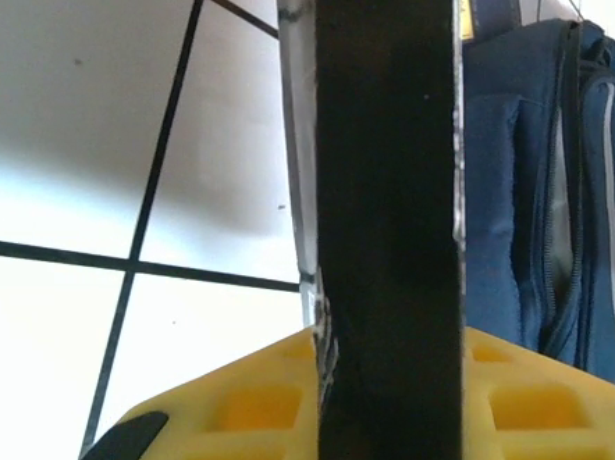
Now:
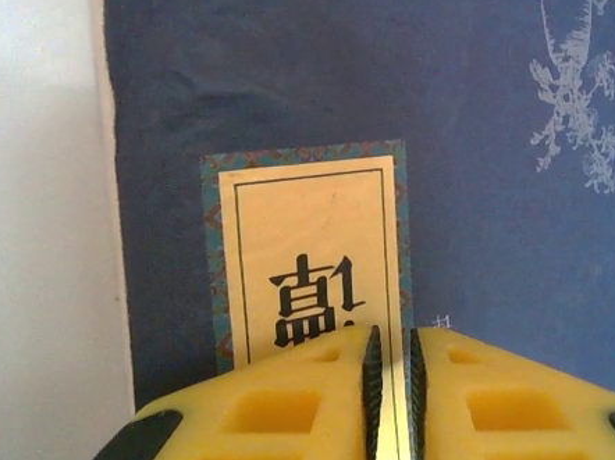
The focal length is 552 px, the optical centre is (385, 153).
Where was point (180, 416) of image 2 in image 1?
on the gripper
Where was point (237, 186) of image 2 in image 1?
out of view
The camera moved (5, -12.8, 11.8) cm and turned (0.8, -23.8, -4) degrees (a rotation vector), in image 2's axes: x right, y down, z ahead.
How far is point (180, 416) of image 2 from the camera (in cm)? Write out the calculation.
Match in image 1: it moves with the camera, so can't triangulate
Estimated depth ≈ 6.3 cm
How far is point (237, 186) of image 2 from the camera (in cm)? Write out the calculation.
Match in image 1: out of view, so can't triangulate
Estimated depth ≈ 8.7 cm
